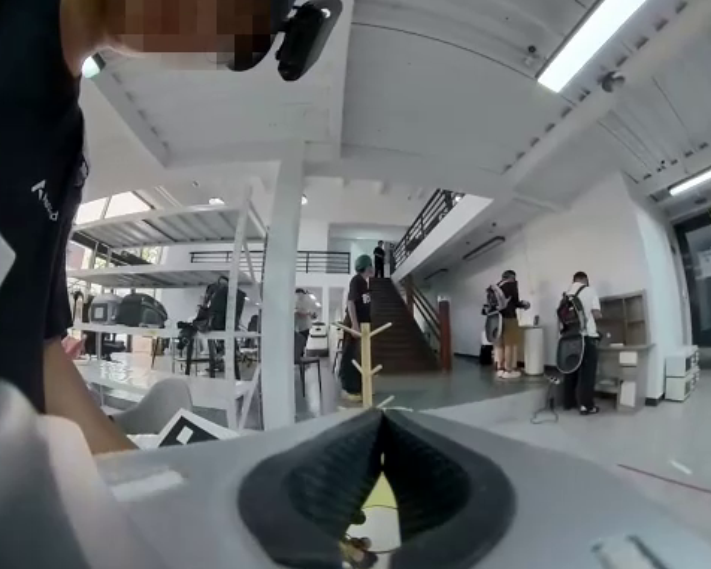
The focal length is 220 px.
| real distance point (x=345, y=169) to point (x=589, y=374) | 3.5 meters. |
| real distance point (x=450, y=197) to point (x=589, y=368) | 3.8 meters. |
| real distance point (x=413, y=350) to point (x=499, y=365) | 1.7 meters. |
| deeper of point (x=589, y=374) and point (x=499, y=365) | Point (x=499, y=365). |
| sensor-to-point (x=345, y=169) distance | 2.3 meters. |
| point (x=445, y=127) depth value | 1.9 meters. |
